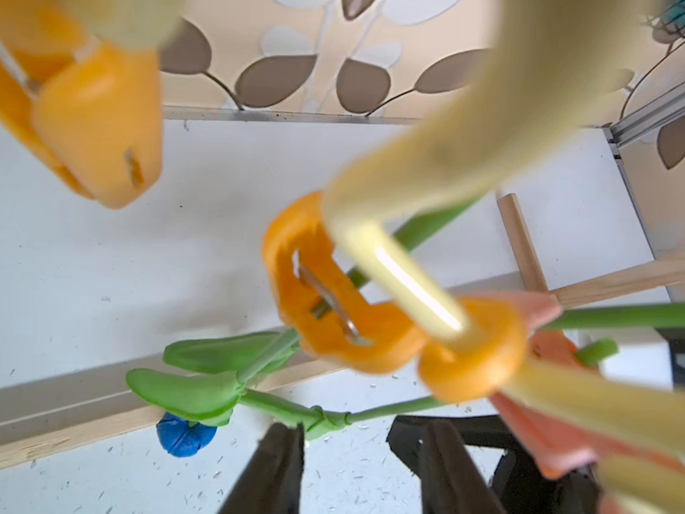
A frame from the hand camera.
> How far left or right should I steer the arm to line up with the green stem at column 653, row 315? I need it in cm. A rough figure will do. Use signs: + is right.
10
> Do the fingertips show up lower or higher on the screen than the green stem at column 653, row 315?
lower
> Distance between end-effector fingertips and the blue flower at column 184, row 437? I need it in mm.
277
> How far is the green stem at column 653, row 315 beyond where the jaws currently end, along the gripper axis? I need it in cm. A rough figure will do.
5
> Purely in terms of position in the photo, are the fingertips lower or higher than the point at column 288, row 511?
higher
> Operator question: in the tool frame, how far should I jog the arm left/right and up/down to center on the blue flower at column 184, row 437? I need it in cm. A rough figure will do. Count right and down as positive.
[-14, 19]
